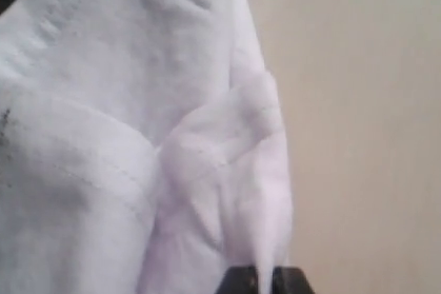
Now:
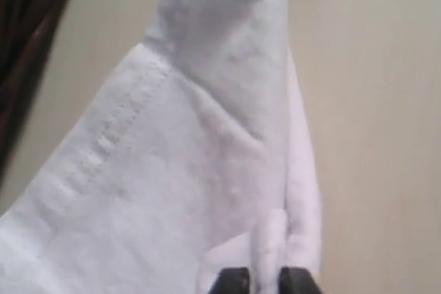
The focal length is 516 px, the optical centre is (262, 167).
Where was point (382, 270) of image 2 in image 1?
[435, 116]
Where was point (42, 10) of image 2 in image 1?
out of view
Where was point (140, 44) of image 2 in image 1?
out of view
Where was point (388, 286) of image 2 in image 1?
[440, 131]
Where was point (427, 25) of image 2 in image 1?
out of view
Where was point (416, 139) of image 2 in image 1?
out of view
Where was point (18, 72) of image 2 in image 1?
out of view
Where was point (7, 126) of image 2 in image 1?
out of view
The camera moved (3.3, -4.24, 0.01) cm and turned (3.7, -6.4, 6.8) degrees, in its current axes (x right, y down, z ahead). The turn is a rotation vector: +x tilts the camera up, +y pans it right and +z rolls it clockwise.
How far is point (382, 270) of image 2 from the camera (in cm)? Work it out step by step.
In image 1: (435, 116)
Lens distortion: small
With the camera's turn undone = (435, 116) rotated by (-3.7, 6.4, -6.8) degrees = (495, 124)
Parallax in y = 124 − 270 = -146 px
Pixels from centre = 124 − 167 = -43 px
Depth = (focal length × move down − pixels from centre × move ahead) ÷ parallax = (516 × (-4.24) − (-43) × 0.01) ÷ (-146) = (-2187.84 − (-0.43)) ÷ (-146) = -2187.41 ÷ (-146) = 15.0 cm
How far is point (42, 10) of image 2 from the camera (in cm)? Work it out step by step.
In image 1: out of view, so can't triangulate
Depth ≈ 23.6 cm
